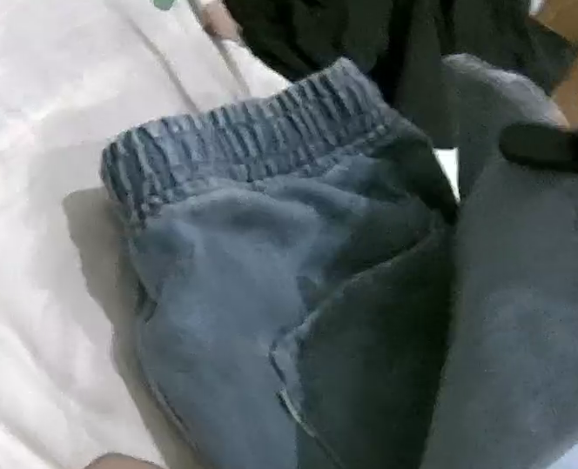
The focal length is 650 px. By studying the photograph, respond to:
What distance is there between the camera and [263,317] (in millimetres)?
295

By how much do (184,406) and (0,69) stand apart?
0.222 m

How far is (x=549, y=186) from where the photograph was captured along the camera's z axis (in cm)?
23.9

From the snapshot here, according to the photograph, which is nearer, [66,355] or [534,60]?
[66,355]

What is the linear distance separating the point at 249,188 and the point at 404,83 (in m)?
0.204

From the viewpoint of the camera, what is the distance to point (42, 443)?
25.3 centimetres

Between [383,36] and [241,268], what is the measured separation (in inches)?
10.08

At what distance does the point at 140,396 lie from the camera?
0.288 metres

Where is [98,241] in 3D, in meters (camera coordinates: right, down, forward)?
(-0.096, 0.002, 0.318)

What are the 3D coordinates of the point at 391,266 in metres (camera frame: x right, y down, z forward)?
(0.052, 0.016, 0.325)

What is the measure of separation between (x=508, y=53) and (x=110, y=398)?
406mm

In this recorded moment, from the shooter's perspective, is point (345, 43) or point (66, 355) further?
point (345, 43)

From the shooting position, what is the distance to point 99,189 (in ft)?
1.094

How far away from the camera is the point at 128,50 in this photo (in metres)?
0.391

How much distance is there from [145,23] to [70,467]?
28.9cm

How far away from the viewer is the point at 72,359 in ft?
0.927

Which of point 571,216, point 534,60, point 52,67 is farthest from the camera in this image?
point 534,60

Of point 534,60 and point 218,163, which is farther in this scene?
point 534,60

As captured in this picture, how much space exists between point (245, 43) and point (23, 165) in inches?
7.64

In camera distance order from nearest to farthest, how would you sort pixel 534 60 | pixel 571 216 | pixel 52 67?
pixel 571 216, pixel 52 67, pixel 534 60

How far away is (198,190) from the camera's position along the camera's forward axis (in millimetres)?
296

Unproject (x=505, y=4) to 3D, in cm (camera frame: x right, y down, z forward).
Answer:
(17.9, -19.6, 49.4)

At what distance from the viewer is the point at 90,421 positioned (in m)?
0.270
